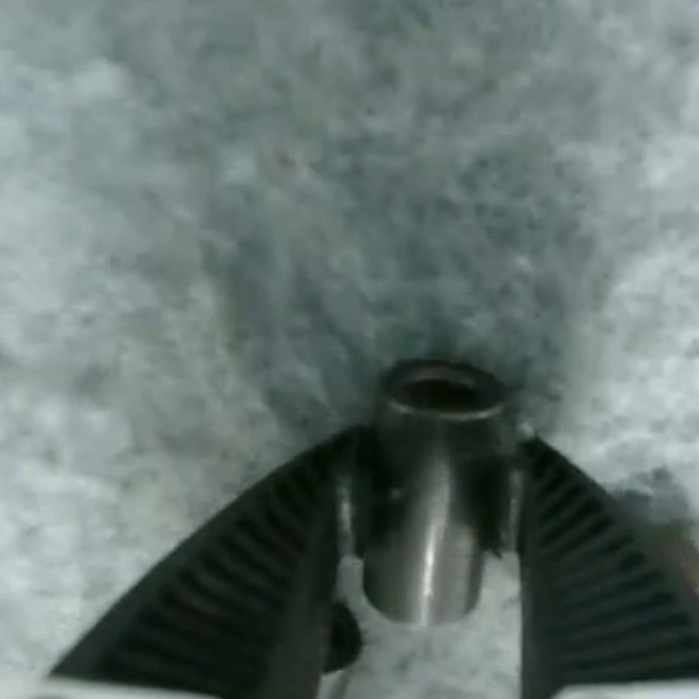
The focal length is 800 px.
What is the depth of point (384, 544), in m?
0.11
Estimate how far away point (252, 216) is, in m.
0.10
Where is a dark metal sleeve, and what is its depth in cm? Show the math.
Location: (425, 526)
Endpoints: (417, 622), (451, 364)
Span in the image = √((451 − 417)² + (622 − 364)²) = 260 px
True span ≈ 3.6 cm
Depth = focal length × true span ÷ span in the image = 800 × 3.6 ÷ 260 = 11.1 cm
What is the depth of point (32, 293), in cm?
10.9
